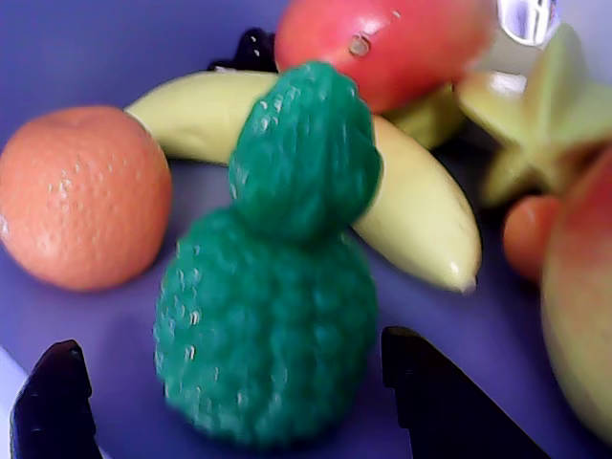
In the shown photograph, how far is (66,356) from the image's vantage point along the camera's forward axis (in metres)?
0.11

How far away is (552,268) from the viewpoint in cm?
13.4

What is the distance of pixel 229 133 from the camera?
0.664 feet

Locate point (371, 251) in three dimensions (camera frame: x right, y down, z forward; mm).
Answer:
(13, 8, 189)

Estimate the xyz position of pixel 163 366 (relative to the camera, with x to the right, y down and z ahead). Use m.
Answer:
(-0.029, 0.025, 0.111)

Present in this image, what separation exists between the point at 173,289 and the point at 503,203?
12.1 cm

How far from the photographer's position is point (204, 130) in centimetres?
20.4

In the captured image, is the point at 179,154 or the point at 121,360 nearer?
the point at 121,360

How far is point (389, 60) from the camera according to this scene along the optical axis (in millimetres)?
178

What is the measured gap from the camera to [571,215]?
0.446 ft

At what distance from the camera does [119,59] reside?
0.790 ft

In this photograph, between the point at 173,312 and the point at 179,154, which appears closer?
the point at 173,312

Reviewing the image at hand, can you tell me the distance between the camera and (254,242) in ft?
0.33

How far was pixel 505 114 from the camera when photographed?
0.18 m

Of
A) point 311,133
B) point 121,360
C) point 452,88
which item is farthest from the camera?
point 452,88

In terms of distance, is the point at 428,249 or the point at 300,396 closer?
the point at 300,396

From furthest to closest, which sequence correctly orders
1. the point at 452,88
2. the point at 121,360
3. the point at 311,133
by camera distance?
the point at 452,88
the point at 121,360
the point at 311,133

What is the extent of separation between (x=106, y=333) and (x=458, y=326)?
0.299 feet

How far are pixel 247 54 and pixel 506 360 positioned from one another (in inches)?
5.82

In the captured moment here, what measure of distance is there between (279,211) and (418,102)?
0.12 m

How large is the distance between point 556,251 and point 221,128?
4.51 inches

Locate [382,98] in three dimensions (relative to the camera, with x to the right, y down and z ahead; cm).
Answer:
(1.7, -3.9, 18.8)

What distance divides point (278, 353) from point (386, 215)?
0.08 metres
